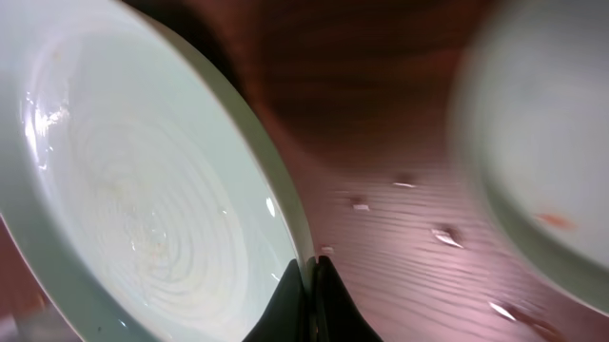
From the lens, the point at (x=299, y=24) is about 221 mm away.
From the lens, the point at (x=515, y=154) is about 163 mm away.
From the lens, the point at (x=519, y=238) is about 175 mm away.
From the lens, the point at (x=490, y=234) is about 184 mm away.
